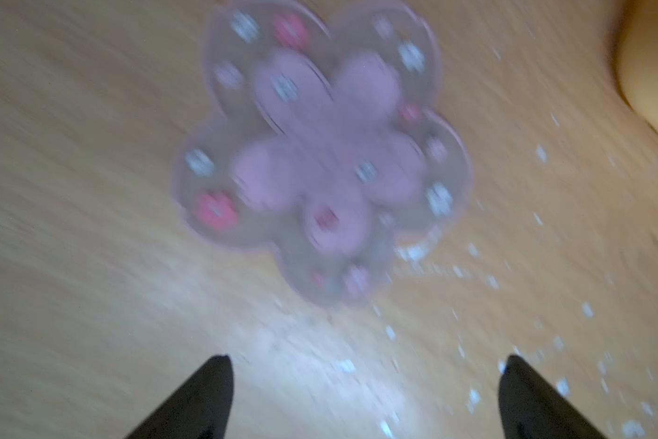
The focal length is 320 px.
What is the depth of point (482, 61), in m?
0.184
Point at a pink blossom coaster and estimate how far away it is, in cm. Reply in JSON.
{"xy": [325, 162], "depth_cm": 16.9}
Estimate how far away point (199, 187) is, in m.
0.158
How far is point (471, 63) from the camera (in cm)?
18.3
